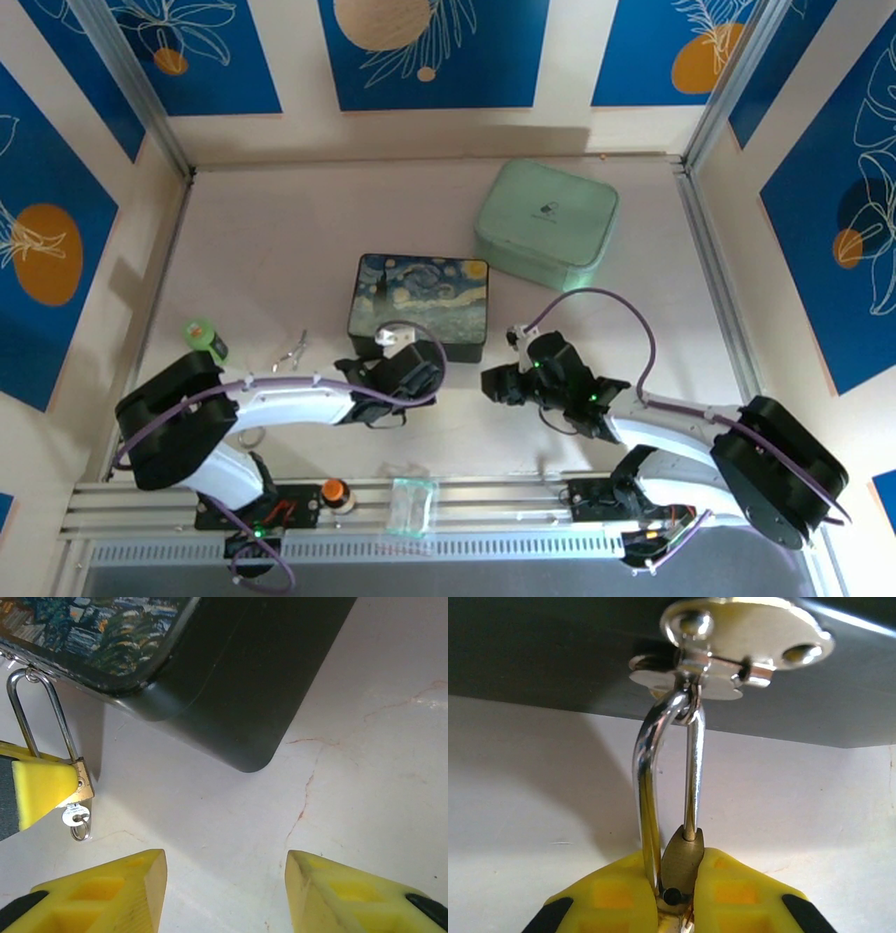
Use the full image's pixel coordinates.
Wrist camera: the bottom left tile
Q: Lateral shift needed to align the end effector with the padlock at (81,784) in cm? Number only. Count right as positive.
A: -9.0
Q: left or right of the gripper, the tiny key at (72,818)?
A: left
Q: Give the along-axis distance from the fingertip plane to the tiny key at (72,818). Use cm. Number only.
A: 7.3
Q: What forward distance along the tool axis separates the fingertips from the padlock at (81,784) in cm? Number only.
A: 7.7
